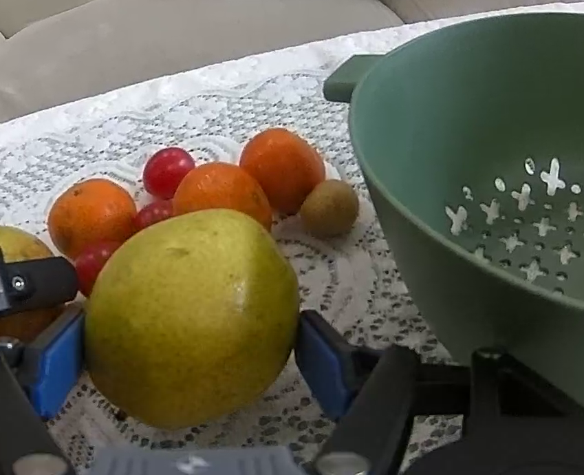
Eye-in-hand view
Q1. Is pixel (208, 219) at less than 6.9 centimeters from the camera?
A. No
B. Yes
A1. A

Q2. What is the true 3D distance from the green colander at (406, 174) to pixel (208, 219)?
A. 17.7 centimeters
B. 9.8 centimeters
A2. B

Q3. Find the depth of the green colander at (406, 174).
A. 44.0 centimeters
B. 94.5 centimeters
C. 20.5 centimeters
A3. C

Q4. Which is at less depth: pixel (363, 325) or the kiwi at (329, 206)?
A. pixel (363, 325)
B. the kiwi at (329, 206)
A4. A

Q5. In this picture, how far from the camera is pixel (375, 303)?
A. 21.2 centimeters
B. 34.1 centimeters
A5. A

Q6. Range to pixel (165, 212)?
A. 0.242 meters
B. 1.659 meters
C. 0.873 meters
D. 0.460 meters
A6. A

